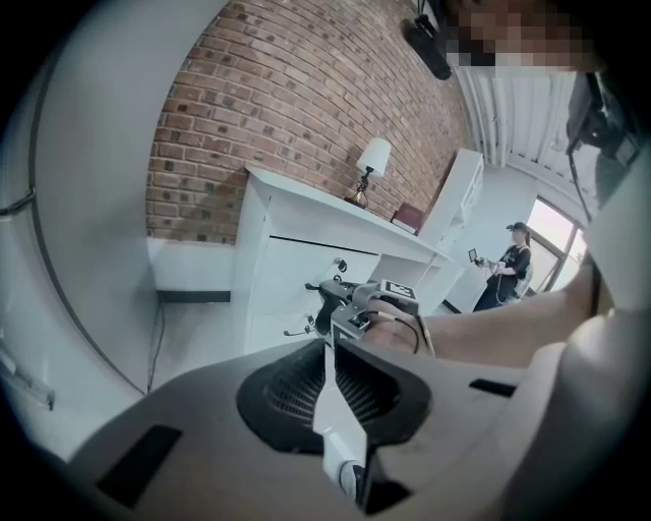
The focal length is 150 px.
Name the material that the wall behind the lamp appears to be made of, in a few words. Reddish-brown brick
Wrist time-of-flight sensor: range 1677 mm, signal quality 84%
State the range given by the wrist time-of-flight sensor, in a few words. 1677 mm
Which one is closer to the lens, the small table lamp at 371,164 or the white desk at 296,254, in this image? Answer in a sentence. Between the small table lamp at 371,164 and the white desk at 296,254, the one that comes first in depth is the white desk.
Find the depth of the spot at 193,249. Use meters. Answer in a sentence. Seen from the camera, the spot at 193,249 lies at a depth of 0.573m.
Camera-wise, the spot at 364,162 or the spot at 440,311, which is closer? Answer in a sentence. The spot at 364,162 and the spot at 440,311 differ in depth, and the closer of them is the spot at 364,162.
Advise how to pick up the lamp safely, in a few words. Grip the base, not the shade.
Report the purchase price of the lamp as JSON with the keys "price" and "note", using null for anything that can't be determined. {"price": null, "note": "The price can't be told from the photo."}
